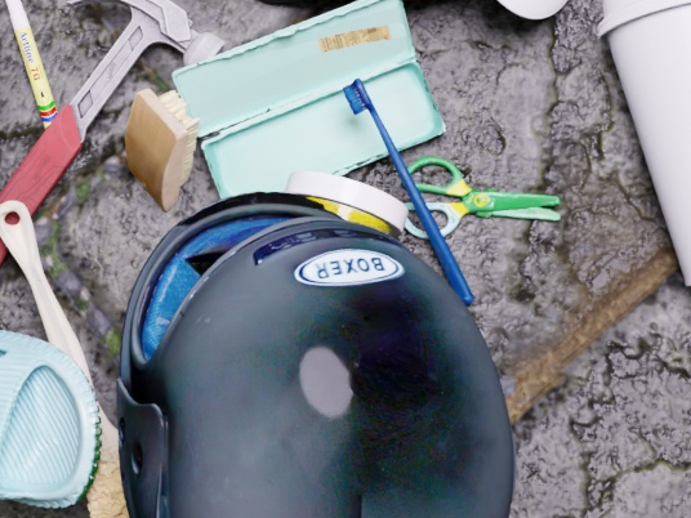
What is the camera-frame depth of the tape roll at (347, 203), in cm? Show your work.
Edges: (288, 179), (406, 219)
True size across the line of sight ≈ 9.3 cm
Size in the image = √((406 - 288)² + (219 - 179)²) = 125 px
Focal length ≈ 1180 px
Depth = focal length × true size / size in the image = 1180 × 9.3 / 125 = 87.8 cm
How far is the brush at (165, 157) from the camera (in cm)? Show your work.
Edges: (176, 91), (160, 207)
True size across the line of sight ≈ 9.0 cm
Size in the image = √((176 - 160)² + (207 - 91)²) = 117 px
Depth = focal length × true size / size in the image = 1180 × 9.0 / 117 = 90.8 cm
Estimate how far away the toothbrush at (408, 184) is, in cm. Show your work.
Edges: (350, 84), (467, 305)
True size across the line of sight ≈ 18.9 cm
Size in the image = √((467 - 350)² + (305 - 84)²) = 250 px
Depth = focal length × true size / size in the image = 1180 × 18.9 / 250 = 89.2 cm
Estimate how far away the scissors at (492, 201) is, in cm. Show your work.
Edges: (408, 220), (559, 220)
True size across the line of sight ≈ 11.7 cm
Size in the image = 559 - 408 = 151 px
Depth = focal length × true size / size in the image = 1180 × 11.7 / 151 = 91.4 cm
